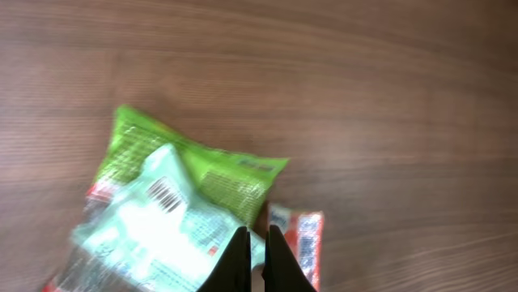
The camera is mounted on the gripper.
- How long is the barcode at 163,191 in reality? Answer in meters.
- 0.025 m
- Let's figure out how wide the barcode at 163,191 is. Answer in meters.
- 0.015 m
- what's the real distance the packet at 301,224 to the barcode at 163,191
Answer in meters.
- 0.110 m
